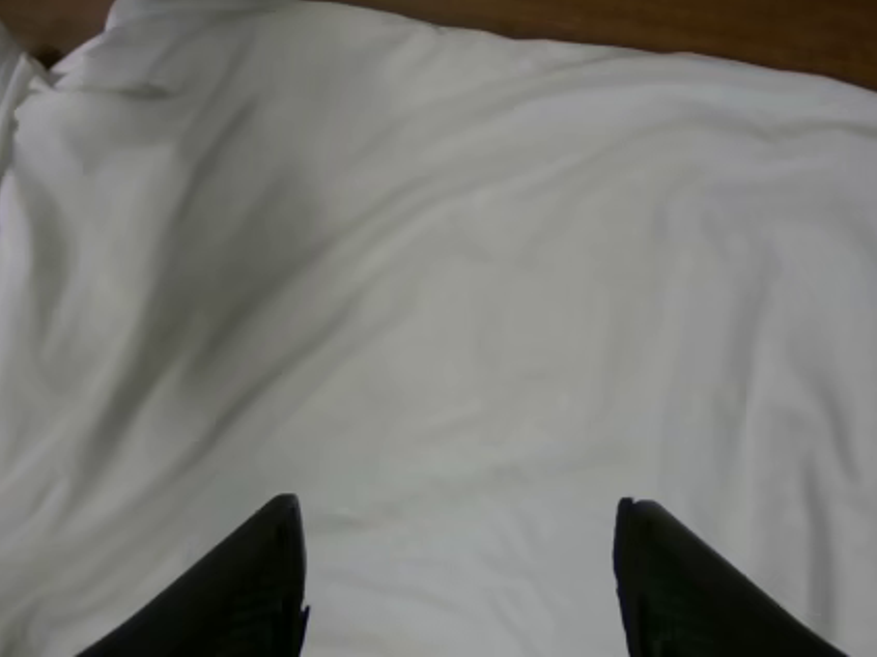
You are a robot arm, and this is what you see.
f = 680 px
1. Project the fingertip-to-white cloth seen at (465, 282) vector onto the approach axis: how long is it? No need to be exact.
10 in
